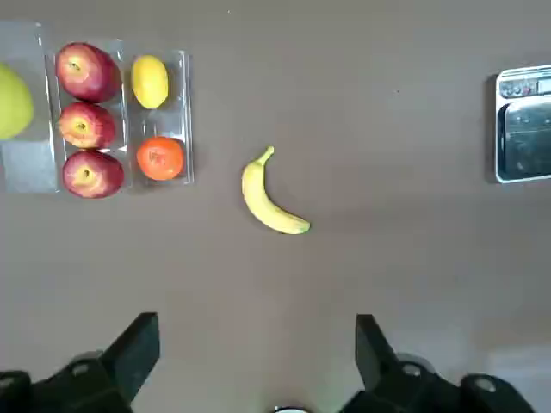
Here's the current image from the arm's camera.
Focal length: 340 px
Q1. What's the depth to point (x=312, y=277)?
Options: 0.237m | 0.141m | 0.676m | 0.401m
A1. 0.676m

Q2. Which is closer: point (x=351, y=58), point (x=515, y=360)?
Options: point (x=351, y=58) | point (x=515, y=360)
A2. point (x=351, y=58)

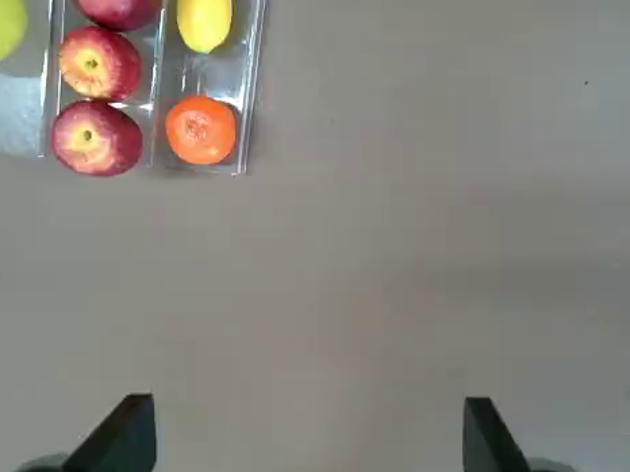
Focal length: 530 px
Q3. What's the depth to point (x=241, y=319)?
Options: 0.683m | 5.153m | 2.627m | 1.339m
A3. 0.683m

